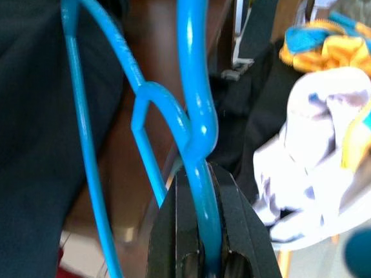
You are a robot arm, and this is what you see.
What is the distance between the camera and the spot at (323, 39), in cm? 39.8 cm
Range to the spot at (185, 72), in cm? 6.2 cm
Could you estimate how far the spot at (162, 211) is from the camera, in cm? 7.5 cm
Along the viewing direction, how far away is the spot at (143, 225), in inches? 8.3 in
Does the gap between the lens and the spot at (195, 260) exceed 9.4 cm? no
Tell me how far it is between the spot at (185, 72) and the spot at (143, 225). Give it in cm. 17.6 cm
